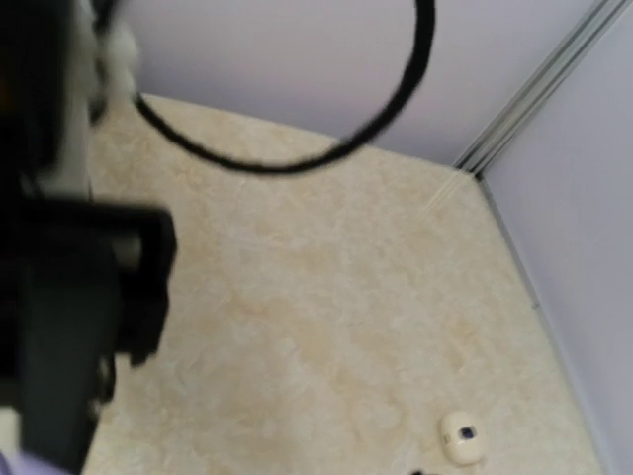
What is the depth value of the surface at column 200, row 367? approx. 404 mm
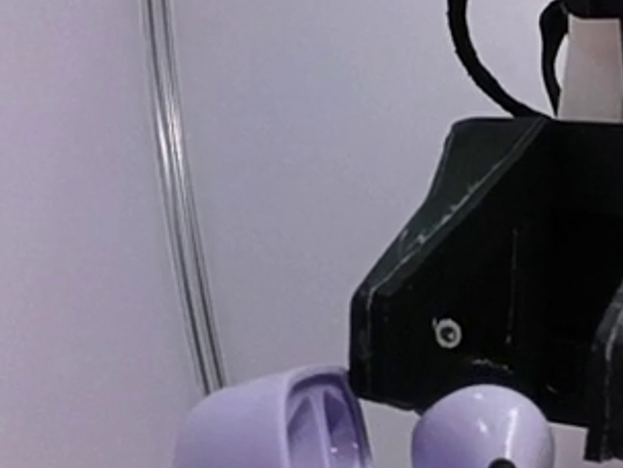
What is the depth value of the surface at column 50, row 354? approx. 777 mm
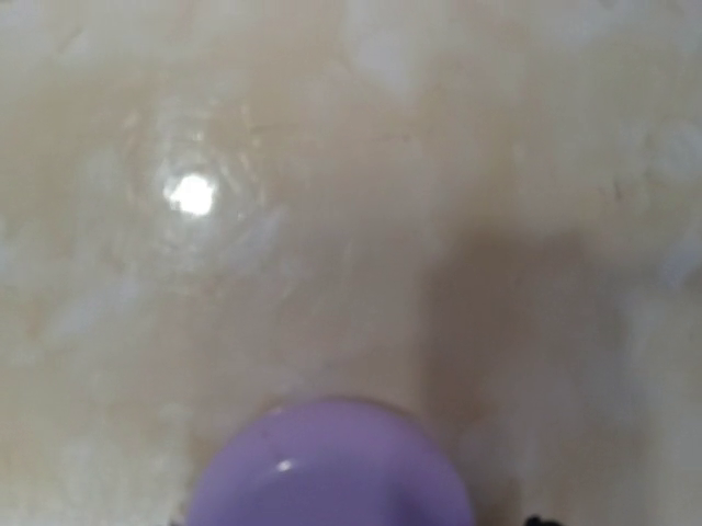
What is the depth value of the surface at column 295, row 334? approx. 100 mm
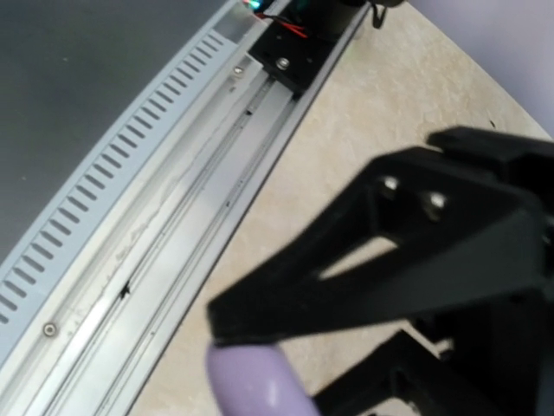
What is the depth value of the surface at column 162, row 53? approx. 380 mm
